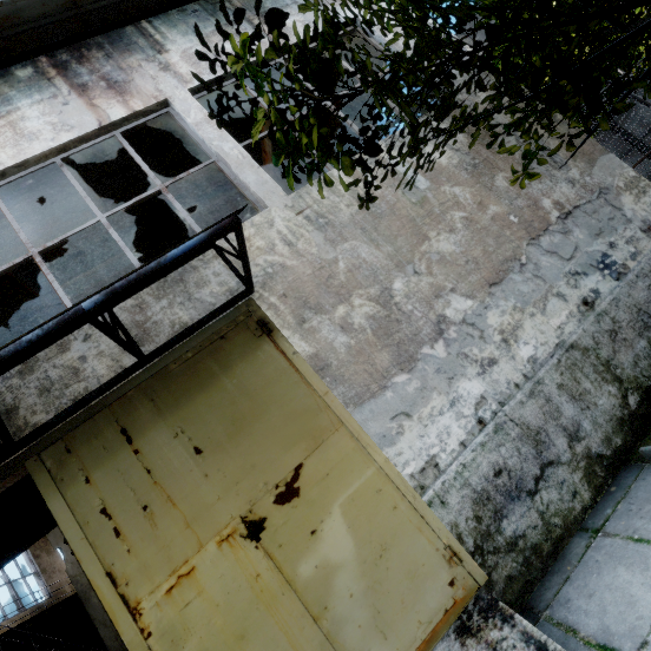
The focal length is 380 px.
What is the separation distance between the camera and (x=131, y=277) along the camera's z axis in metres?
3.12

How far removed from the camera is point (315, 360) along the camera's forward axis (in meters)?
4.56

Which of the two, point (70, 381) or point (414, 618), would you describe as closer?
point (414, 618)

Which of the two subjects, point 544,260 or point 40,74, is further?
point 40,74

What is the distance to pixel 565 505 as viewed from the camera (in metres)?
4.20

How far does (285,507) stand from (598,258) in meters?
5.48

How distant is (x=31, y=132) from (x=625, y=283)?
884cm

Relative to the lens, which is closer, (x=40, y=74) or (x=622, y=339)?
(x=622, y=339)

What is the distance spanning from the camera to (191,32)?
6504mm

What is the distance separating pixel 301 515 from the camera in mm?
3928

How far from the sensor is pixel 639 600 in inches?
116

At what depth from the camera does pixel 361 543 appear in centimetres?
389

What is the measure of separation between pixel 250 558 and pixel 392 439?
1854mm

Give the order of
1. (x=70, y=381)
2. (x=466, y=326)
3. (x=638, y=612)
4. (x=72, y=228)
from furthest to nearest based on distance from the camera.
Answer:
(x=72, y=228) > (x=466, y=326) > (x=70, y=381) > (x=638, y=612)

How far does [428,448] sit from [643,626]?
2056 mm

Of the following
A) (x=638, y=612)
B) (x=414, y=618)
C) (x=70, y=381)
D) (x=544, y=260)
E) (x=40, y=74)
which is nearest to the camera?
(x=638, y=612)

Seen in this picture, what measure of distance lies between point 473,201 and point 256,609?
5762mm

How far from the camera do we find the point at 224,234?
11.2ft

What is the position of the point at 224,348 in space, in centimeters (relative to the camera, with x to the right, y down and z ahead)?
(-118, 26, 449)

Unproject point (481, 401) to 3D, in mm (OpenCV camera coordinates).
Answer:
(1885, 908, 4544)

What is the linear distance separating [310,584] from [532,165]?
6628mm

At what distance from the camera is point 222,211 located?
12.1 m

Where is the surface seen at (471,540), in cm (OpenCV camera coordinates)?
(153, 224, 400)
